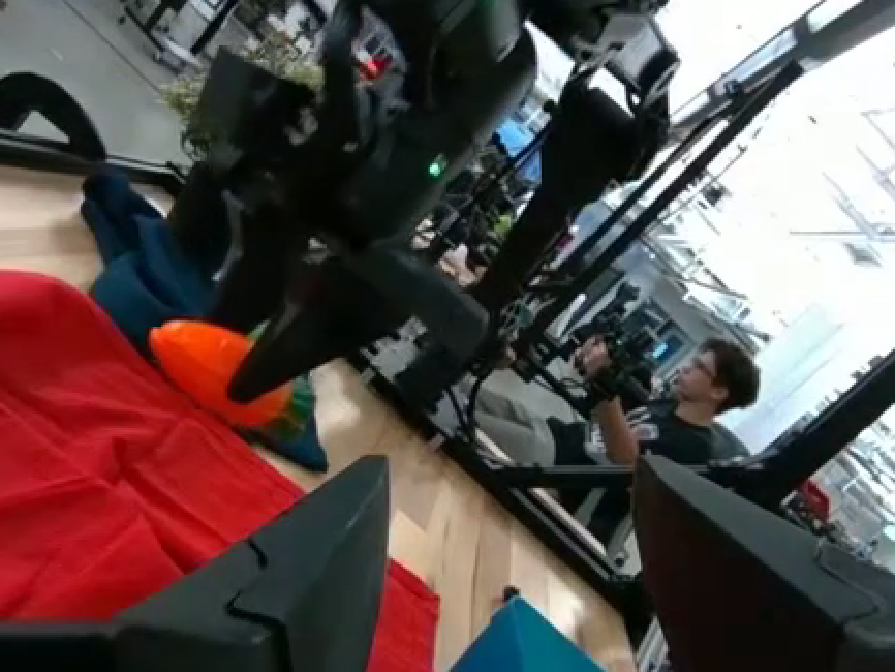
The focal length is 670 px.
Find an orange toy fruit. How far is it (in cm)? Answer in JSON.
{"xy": [199, 350], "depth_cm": 29.3}
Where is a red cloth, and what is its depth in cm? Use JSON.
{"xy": [25, 484], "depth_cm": 29.1}
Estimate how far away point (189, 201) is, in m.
0.620
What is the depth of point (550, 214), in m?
0.616
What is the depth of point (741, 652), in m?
0.075
